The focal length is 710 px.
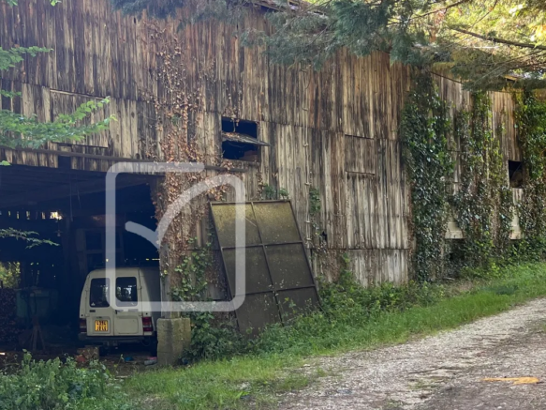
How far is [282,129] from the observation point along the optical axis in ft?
44.7

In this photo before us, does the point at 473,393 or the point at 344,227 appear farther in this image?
the point at 344,227

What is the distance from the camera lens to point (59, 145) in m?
9.78

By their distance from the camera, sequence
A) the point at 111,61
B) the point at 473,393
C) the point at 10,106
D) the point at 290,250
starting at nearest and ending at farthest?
the point at 473,393
the point at 10,106
the point at 111,61
the point at 290,250

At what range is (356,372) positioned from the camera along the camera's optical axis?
8.73 metres

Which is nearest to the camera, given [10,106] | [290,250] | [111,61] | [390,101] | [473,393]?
[473,393]

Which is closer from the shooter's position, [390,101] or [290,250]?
[290,250]

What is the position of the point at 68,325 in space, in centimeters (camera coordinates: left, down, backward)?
(505, 297, -1705)

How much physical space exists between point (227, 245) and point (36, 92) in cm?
425

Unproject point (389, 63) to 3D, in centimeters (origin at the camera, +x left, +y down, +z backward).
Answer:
(-248, -308, -1621)

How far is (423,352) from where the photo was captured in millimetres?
9824

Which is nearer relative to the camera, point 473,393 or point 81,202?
point 473,393

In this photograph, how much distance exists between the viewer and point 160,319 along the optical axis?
1118 cm

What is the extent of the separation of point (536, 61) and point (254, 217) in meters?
5.05

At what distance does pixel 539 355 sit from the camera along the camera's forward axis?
903 cm

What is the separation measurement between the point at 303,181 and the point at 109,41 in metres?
4.85

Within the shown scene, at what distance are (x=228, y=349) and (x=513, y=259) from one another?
1061 centimetres

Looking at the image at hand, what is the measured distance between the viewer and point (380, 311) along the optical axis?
13.8 meters

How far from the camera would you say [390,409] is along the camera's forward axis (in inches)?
267

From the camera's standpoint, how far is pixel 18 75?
927 cm

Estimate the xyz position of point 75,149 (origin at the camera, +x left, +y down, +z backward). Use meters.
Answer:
(2.83, -0.80, -9.98)

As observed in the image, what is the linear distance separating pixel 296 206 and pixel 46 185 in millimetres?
5007

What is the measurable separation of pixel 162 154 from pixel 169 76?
4.35 ft
